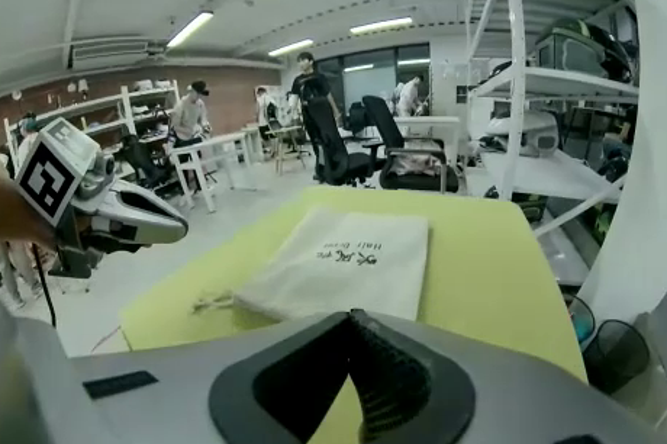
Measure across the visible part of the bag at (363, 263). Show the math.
Real size: about 25.6 cm
Edges: (267, 263), (427, 264)
Size in pixels = sqrt((427 - 267)^2 + (264 - 263)^2) = 160 px
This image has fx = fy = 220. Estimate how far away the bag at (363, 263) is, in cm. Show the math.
Depth = focal length * real size / size in pixels = 220 * 25.6 / 160 = 35.2 cm
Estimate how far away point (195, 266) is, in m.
0.364
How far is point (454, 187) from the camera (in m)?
1.262
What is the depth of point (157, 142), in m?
3.186
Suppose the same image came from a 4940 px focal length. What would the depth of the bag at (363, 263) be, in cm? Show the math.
Depth = focal length * real size / size in pixels = 4940 * 25.6 / 160 = 790.4 cm
